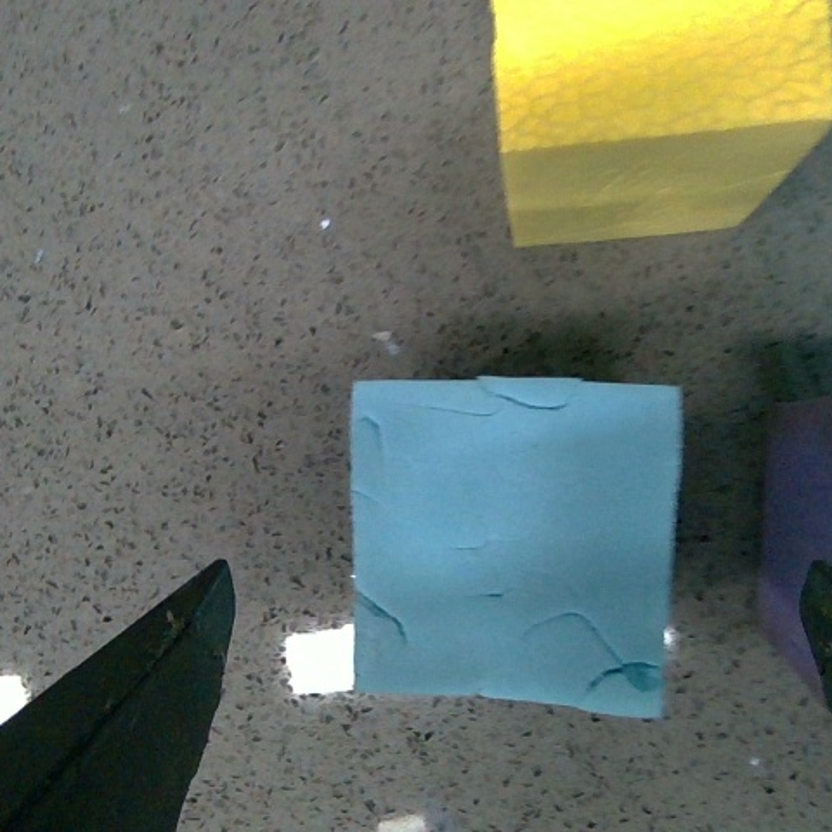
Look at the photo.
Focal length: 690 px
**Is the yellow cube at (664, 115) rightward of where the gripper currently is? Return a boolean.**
True

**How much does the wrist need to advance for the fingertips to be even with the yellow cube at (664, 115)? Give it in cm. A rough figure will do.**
5 cm.

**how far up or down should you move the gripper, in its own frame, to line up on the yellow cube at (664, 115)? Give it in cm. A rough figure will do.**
6 cm up.

